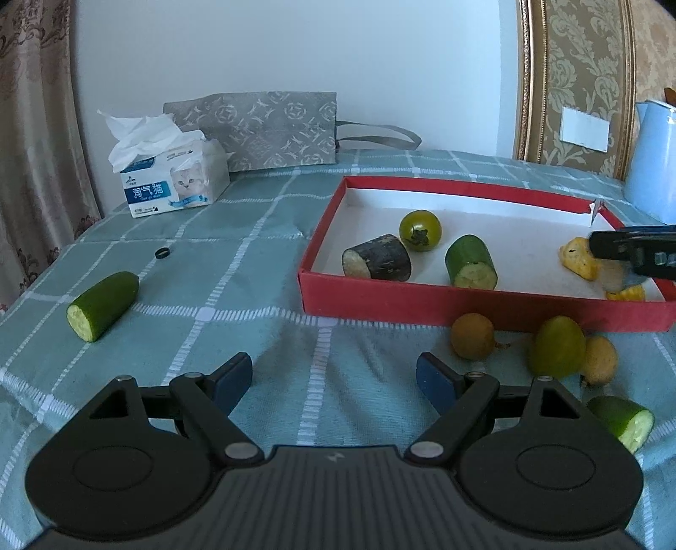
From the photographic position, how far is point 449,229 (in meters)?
0.290

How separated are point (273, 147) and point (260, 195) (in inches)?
4.39

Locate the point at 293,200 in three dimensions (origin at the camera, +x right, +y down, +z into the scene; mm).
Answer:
(-51, -97, 367)

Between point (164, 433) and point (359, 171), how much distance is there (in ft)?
1.470

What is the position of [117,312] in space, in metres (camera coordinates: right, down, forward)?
(-0.168, 0.023, 0.202)

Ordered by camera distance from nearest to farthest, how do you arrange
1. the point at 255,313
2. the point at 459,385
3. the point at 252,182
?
the point at 459,385, the point at 255,313, the point at 252,182

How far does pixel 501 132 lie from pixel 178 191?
742 millimetres

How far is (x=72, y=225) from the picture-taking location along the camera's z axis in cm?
72.7

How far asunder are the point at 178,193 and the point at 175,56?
59.0 cm

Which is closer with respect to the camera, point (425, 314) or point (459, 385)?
point (459, 385)

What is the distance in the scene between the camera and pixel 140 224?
353mm

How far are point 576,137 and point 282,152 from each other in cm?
72.1

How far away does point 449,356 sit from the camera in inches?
6.80

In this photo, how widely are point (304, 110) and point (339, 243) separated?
0.935ft

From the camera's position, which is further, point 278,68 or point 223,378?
point 278,68

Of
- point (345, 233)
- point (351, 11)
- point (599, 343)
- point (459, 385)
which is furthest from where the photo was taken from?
point (351, 11)

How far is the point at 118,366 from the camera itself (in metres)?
0.169

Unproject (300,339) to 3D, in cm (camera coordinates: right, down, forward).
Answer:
(-2.1, 3.5, 18.8)

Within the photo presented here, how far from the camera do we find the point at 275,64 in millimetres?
632

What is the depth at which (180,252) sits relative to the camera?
0.283 metres

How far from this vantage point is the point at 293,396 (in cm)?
15.5

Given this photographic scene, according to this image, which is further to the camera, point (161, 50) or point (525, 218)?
point (161, 50)

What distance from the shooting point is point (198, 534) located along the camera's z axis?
0.035 meters
